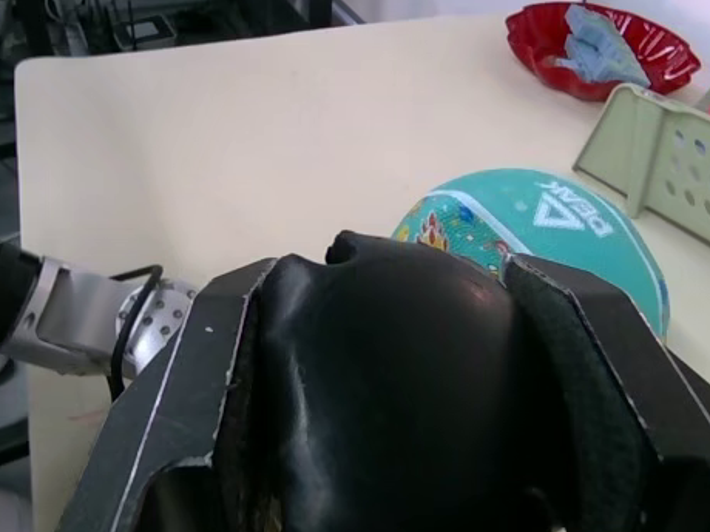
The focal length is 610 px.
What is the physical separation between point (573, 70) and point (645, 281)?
444 mm

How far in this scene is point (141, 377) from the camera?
67mm

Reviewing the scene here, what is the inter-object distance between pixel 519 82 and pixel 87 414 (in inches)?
23.36

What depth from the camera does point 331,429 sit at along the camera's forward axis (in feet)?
0.22

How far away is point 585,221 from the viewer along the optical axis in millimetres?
306

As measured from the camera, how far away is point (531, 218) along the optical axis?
0.30 meters

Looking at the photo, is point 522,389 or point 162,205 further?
point 162,205

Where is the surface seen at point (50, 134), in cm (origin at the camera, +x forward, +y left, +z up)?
(60.7, 31.6, 13.6)

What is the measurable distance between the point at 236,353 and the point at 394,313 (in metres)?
0.02

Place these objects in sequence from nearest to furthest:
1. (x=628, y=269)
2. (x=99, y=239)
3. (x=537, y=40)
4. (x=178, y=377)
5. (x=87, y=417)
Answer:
(x=178, y=377) → (x=628, y=269) → (x=87, y=417) → (x=99, y=239) → (x=537, y=40)

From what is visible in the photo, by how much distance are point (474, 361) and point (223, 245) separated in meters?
0.45

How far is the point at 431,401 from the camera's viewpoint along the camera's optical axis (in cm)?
7.0

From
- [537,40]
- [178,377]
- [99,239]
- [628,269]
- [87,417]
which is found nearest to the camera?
[178,377]

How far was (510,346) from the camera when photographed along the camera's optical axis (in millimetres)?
77

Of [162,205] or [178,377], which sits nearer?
[178,377]

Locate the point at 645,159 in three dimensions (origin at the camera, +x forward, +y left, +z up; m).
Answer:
(0.509, -0.245, 0.090)

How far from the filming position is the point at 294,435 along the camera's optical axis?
0.07 meters

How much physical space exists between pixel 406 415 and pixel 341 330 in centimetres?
1.2

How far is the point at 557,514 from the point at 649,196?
1.698ft

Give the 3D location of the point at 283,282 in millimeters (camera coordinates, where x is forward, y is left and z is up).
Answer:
(80, 10, -2)

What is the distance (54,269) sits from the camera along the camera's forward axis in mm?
335

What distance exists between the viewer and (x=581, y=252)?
0.29m
